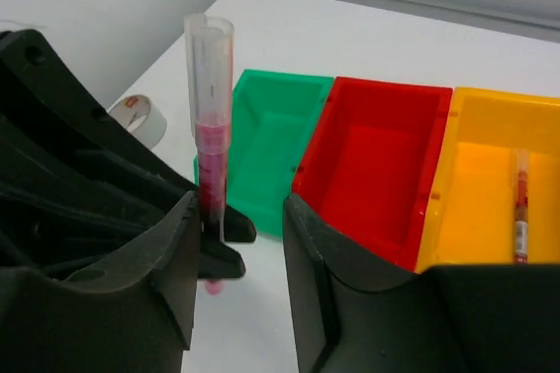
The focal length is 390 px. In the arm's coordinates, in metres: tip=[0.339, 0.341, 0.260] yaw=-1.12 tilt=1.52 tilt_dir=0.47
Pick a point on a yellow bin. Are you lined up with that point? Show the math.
Yellow bin: at (506, 100)
Spot straight below the gripper: (243, 203)
Gap right in the image ≈ 0.183 m
Gap up in the image ≈ 0.171 m
Image right, in the arm's axes = (cos(yaw), sin(yaw)) = (cos(-1.12), sin(-1.12)) = (0.436, -0.900)
Image up, in the arm's axes = (-sin(yaw), cos(yaw)) = (0.900, 0.436)
Move = gap right × image right + gap up × image up = 0.183 × (0.436, -0.900) + 0.171 × (0.900, 0.436) = (0.234, -0.090) m
Target = tip + move = (0.339, 0.341) + (0.234, -0.090) = (0.573, 0.251) m
Length of the move = √(0.234² + (-0.090)²) = 0.251 m
Lined up (within 0.02 m)? 0.251 ≥ 0.02, so no
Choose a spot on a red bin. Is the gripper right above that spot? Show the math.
Red bin: at (392, 91)
Spot straight below the gripper: (243, 203)
Gap right in the image ≈ 0.093 m
Gap up in the image ≈ 0.217 m
Image right, in the arm's axes = (cos(yaw), sin(yaw)) = (cos(-1.12), sin(-1.12)) = (0.436, -0.900)
Image up, in the arm's axes = (-sin(yaw), cos(yaw)) = (0.900, 0.436)
Move = gap right × image right + gap up × image up = 0.093 × (0.436, -0.900) + 0.217 × (0.900, 0.436) = (0.236, 0.011) m
Target = tip + move = (0.339, 0.341) + (0.236, 0.011) = (0.575, 0.352) m
Length of the move = √(0.236² + 0.011²) = 0.236 m
Lined up (within 0.02 m)? 0.236 ≥ 0.02, so no
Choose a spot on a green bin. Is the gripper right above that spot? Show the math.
Green bin: at (273, 84)
Spot straight below the gripper: (243, 203)
Gap right in the image ≈ -0.035 m, after correcting for the viewing angle (in raw pixels, the point is right of the landing spot)
Gap up in the image ≈ 0.283 m
Image right, in the arm's axes = (cos(yaw), sin(yaw)) = (cos(-1.12), sin(-1.12)) = (0.436, -0.900)
Image up, in the arm's axes = (-sin(yaw), cos(yaw)) = (0.900, 0.436)
Move = gap right × image right + gap up × image up = -0.035 × (0.436, -0.900) + 0.283 × (0.900, 0.436) = (0.239, 0.155) m
Target = tip + move = (0.339, 0.341) + (0.239, 0.155) = (0.578, 0.496) m
Length of the move = √(0.239² + 0.155²) = 0.285 m
Lined up (within 0.02 m)? 0.285 ≥ 0.02, so no
